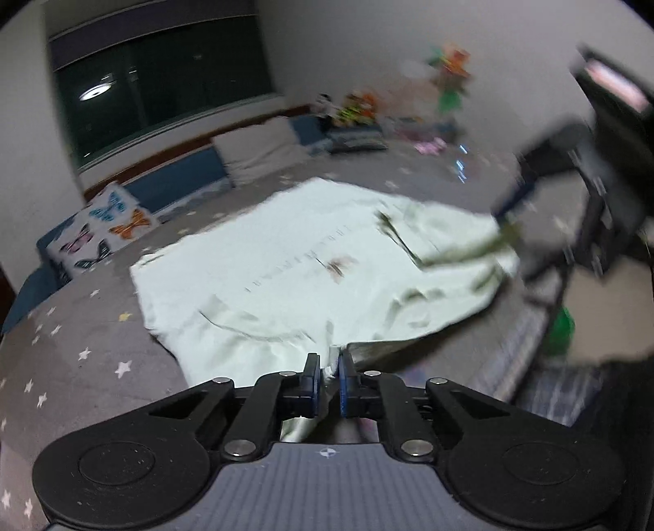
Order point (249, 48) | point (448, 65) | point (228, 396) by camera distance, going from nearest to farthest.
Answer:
point (228, 396)
point (448, 65)
point (249, 48)

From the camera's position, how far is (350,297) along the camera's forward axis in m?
0.24

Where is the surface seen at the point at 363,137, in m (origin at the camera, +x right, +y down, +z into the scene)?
(0.245, -1.048, 1.933)

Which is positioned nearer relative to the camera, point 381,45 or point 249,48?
point 381,45

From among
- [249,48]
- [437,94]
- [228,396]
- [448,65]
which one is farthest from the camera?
[249,48]

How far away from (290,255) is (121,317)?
0.22 meters

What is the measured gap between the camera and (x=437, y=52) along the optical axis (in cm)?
133.4

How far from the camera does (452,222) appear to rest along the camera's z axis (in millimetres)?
304

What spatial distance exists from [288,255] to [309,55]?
102.63 inches

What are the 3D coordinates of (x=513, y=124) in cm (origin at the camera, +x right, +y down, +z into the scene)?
(102.1, -89.9, 127.1)

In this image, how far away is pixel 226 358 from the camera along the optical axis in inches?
7.91

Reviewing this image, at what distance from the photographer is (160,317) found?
273mm

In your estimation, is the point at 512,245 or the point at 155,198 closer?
the point at 512,245

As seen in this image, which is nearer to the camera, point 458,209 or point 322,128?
point 458,209

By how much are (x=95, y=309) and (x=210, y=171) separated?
5.656 feet

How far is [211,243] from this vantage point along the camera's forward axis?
1.334ft

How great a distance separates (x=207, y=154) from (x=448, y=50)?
163.7 centimetres

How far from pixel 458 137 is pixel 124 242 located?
201.1 centimetres

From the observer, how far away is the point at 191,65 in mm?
2013

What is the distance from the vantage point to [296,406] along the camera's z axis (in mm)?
96

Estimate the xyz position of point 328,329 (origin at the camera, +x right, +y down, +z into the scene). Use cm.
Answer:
(0.0, 3.1, 21.7)

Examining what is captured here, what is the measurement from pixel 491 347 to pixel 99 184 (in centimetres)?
237.7

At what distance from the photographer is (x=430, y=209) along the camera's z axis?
33.7 centimetres
